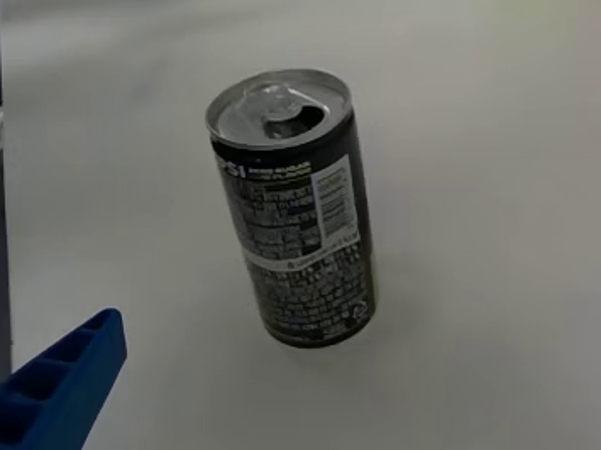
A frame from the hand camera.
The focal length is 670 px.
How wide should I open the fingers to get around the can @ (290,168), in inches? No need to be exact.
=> 2 in
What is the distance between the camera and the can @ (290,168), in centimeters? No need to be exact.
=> 22 cm
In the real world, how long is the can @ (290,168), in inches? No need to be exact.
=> 4 in
